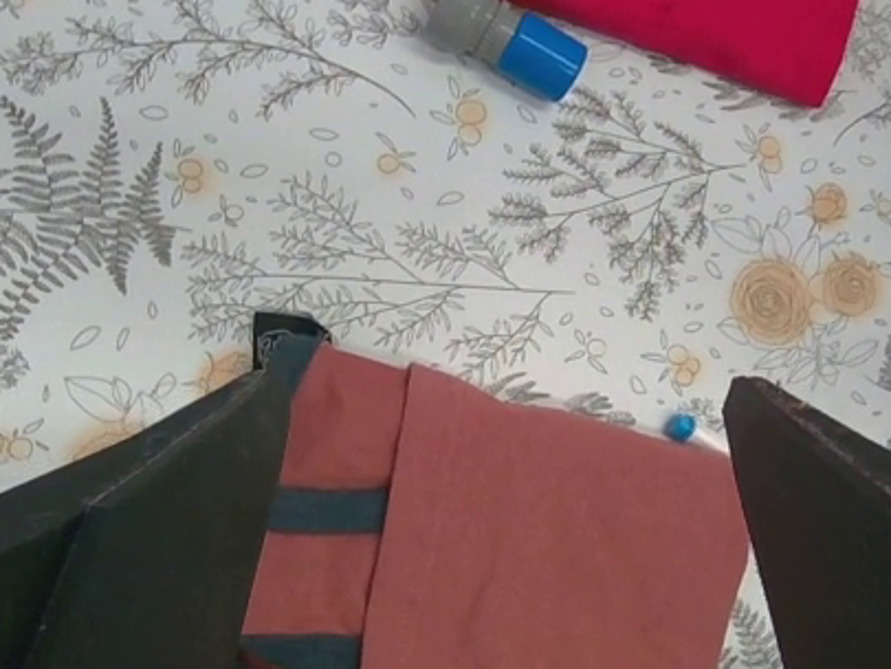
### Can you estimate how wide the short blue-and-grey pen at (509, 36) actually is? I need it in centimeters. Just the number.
2.7

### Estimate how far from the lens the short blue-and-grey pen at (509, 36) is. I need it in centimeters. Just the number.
35.1

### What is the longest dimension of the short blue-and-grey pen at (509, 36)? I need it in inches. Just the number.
2.5

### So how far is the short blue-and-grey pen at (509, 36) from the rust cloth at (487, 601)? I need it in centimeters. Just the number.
22.2

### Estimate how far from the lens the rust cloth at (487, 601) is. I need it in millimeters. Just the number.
322

